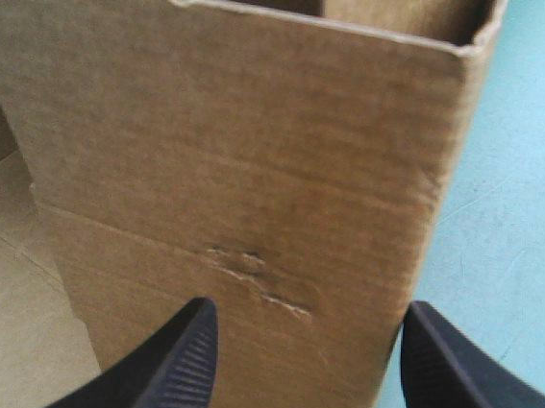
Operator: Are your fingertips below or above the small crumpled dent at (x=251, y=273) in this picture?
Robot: Below
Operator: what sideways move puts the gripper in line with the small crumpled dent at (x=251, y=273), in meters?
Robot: Left: 0.015 m
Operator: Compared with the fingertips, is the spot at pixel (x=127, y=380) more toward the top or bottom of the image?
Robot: Bottom
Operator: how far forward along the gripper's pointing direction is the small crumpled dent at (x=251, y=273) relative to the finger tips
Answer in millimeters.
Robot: 6 mm
